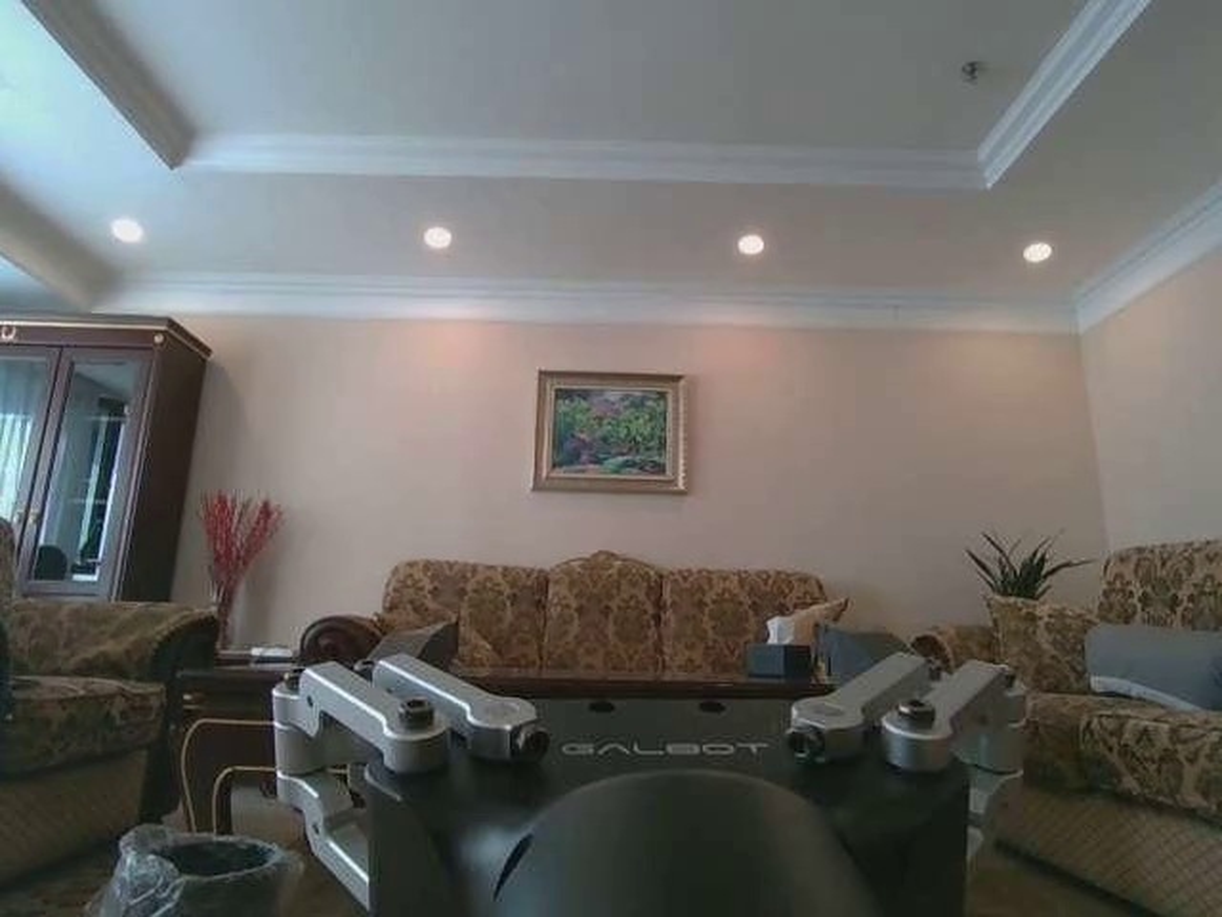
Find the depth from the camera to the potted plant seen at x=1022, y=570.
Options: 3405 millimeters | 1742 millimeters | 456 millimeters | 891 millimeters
3405 millimeters
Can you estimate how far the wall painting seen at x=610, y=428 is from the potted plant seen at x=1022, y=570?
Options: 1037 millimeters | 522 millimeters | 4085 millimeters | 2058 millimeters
2058 millimeters
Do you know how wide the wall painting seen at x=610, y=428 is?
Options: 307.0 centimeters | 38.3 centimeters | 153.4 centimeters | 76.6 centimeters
76.6 centimeters
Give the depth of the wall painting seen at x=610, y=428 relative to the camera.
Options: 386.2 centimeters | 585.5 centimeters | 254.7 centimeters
386.2 centimeters
